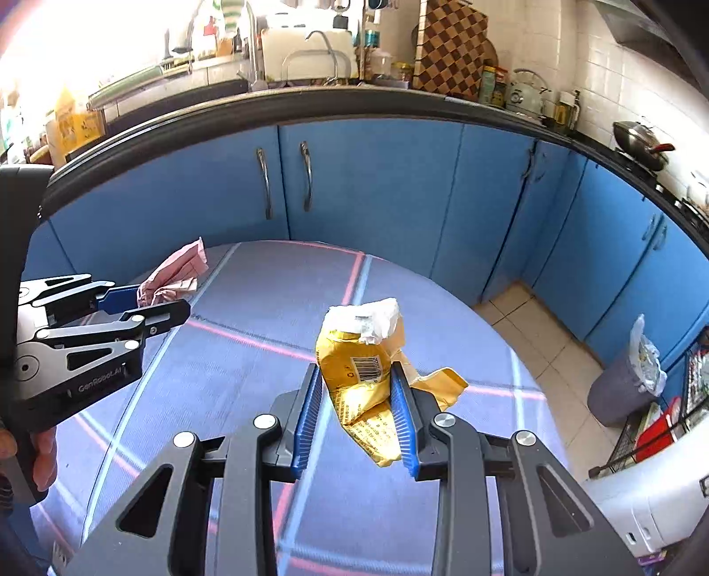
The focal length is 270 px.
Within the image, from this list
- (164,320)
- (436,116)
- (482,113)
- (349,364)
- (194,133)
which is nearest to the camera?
(349,364)

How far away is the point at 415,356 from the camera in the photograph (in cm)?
22.9

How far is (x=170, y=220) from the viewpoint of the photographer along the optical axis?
307mm

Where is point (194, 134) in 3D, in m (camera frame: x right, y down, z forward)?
(-0.204, -0.212, 0.254)

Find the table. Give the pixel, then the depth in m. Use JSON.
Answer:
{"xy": [266, 288], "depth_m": 0.280}

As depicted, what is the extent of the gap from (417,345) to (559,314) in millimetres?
1202

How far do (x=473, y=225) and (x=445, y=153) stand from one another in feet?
0.901

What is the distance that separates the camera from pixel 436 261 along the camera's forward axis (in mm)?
709

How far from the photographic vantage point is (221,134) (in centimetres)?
27.5

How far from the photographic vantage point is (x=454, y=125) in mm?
434

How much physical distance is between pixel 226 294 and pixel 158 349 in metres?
0.097

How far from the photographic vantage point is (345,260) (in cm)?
31.6

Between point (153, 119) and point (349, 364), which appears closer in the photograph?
point (349, 364)

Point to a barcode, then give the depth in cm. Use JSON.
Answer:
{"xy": [359, 368], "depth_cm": 10.6}

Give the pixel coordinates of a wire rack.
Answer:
[665, 426]

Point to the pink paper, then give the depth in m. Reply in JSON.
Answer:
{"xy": [173, 275], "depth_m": 0.164}

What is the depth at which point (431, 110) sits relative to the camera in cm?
39.4

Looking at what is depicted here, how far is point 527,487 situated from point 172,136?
1.371 feet

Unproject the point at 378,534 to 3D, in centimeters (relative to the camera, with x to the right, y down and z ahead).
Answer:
(1.6, 15.4, 12.9)

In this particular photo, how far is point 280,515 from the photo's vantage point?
0.136 m

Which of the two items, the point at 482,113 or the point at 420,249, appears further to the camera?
the point at 420,249

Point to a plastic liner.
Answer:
(629, 381)
